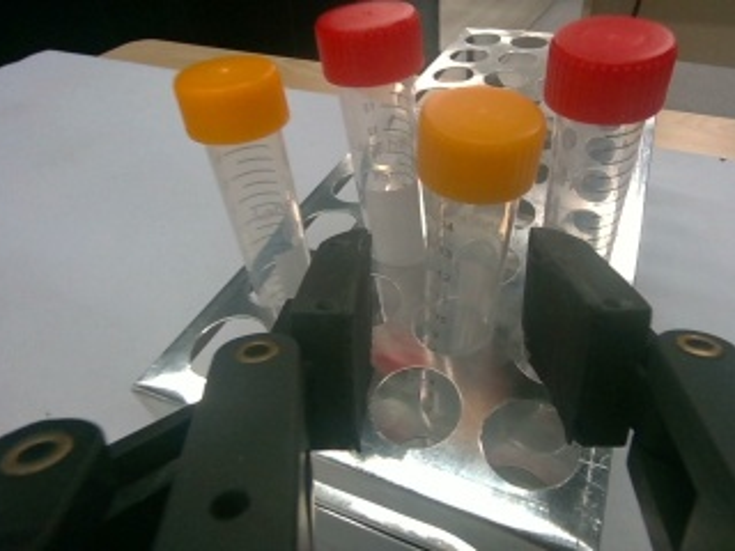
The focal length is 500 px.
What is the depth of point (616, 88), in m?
0.08
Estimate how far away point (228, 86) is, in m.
0.09
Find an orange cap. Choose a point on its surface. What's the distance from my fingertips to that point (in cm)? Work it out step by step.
Where the fingertips would meet: at (452, 304), depth ≈ 11.2 cm
Orange cap: at (228, 88), depth ≈ 9.3 cm
Forward = object depth − fingertip depth = 9.3 − 11.2 = -1.9 cm
Right of the fingertips ≈ -4.3 cm
Down from the fingertips ≈ -4.2 cm
Total distance = √(forward² + right² + down²) = √((-1.9)² + (-4.3)² + (-4.2)²) = 6.3 cm
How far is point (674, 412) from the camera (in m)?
0.06
